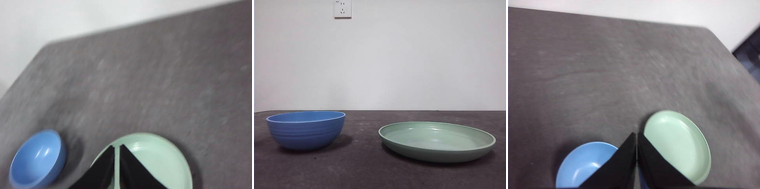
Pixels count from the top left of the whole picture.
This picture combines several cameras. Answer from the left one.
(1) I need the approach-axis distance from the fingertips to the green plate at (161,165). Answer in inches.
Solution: 8.8 in
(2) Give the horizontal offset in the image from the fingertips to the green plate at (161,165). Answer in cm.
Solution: right 8.2 cm
